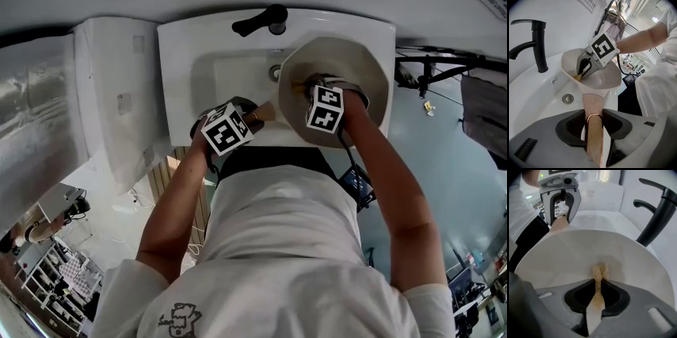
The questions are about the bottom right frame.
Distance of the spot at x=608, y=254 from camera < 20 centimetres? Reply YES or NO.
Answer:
YES
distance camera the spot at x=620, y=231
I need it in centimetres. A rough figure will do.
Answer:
17
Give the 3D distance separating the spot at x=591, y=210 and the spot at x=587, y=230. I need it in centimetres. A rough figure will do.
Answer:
38
